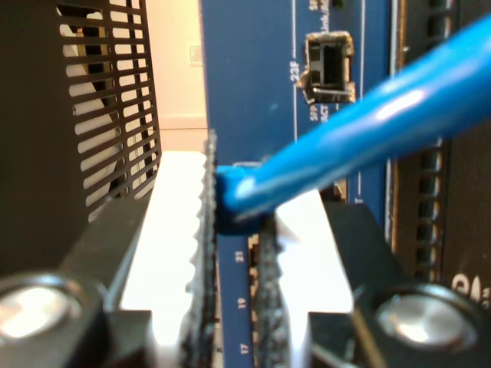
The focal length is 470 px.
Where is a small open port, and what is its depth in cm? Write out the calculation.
Location: (329, 64)
Opposite edges: (324, 33), (326, 103)
Size in the image = √((326 − 324)² + (103 − 33)²) = 70 px
True size ≈ 1.6 cm
Distance = focal length × true size ÷ size in the image = 470 × 1.6 ÷ 70 = 10.7 cm
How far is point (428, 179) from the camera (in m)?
0.11
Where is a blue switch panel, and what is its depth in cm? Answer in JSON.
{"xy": [253, 76], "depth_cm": 11.3}
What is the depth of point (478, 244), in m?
0.11
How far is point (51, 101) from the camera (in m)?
0.32
